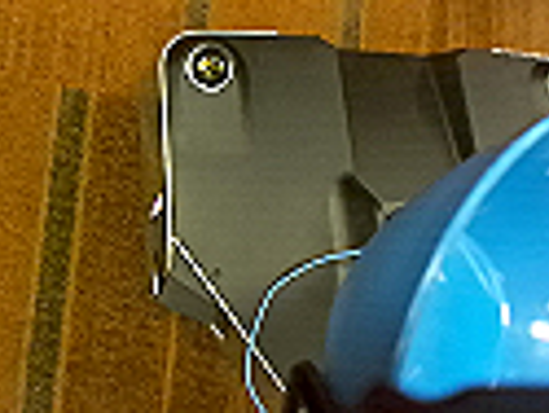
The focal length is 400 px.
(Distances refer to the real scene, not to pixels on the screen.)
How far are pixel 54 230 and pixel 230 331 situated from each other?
416 mm

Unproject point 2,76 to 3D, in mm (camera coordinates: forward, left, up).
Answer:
(647, 461, 220)

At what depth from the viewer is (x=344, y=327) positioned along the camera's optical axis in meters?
0.13

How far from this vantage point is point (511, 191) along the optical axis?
158 millimetres

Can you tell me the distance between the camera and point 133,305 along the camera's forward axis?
69.6 cm

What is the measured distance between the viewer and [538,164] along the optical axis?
0.500 feet

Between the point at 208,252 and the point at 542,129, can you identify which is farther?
the point at 208,252

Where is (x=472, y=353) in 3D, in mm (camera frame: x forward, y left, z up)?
(170, -81, -61)

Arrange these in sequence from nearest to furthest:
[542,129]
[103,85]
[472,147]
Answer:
[542,129] → [472,147] → [103,85]

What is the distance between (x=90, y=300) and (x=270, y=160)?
43.4cm

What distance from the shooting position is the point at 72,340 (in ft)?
2.18

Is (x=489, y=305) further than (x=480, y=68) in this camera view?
No

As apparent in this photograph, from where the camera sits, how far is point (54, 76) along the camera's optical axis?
2.201ft

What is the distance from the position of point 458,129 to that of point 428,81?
8.5cm

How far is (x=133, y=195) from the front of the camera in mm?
702

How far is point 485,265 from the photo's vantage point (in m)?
0.17

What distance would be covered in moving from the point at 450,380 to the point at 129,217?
0.63 metres

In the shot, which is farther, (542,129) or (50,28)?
(50,28)

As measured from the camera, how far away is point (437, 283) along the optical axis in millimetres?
164

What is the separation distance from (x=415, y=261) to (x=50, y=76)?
0.74 meters

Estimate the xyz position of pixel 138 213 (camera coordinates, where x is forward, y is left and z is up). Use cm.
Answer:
(70.2, 24.5, -1.2)

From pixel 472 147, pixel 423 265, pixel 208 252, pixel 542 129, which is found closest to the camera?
pixel 423 265

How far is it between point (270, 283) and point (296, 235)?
0.06 meters
